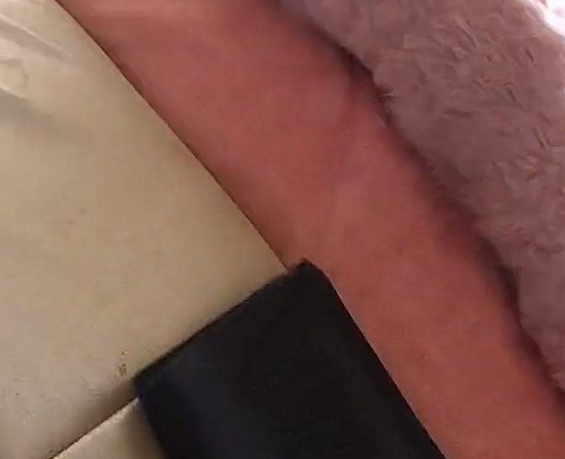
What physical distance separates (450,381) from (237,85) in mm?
207

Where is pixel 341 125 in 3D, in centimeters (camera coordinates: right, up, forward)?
(3.5, 6.0, 35.7)

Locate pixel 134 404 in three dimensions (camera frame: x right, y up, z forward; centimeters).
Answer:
(-5.5, -6.5, 22.3)

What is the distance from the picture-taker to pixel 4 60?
0.30 m

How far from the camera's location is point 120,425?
0.702 ft

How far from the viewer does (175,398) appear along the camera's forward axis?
222mm

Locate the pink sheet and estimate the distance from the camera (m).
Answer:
(253, 114), 0.362 m

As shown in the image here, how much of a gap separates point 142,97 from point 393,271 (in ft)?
0.57

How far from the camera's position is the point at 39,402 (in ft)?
0.65

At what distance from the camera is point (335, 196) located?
1.145 ft

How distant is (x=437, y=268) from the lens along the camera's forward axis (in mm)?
336

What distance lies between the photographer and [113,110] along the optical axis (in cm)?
33.1

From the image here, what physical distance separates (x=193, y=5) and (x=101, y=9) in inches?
2.29

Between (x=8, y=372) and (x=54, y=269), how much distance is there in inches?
2.11

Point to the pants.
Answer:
(267, 418)

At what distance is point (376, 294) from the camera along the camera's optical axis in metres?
0.33
